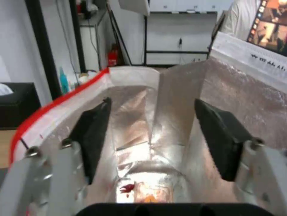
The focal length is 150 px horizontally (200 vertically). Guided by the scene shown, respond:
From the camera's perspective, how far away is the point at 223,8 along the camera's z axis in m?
2.430

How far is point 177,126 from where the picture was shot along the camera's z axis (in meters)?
0.345

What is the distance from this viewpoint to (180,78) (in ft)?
0.960

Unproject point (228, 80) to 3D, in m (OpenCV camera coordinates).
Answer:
(0.164, -0.040, 0.277)

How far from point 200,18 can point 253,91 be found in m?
2.796

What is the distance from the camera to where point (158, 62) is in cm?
294.9

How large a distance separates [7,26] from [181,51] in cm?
269.0

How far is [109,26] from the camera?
2.508 metres

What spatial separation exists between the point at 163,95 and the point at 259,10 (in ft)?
3.685

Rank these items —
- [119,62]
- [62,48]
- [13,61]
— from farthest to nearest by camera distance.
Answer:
[119,62] > [62,48] > [13,61]

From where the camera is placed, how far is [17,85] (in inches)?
23.20

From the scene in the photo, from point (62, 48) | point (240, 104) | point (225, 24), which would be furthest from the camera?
point (225, 24)

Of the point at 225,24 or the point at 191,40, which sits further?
the point at 191,40

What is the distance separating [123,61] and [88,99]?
2551 mm

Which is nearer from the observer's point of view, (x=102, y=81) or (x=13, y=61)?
(x=102, y=81)

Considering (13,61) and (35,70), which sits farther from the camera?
(35,70)

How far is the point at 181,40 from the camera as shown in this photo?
9.123ft

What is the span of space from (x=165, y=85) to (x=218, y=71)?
10.9 cm

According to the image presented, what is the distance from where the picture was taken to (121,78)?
0.263 m

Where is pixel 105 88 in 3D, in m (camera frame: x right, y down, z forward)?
(-0.066, -0.026, 0.256)

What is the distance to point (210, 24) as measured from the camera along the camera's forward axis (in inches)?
105.40

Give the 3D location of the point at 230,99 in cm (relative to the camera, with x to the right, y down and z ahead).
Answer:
(16.9, -1.2, 27.7)

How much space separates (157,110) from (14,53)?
68.7cm
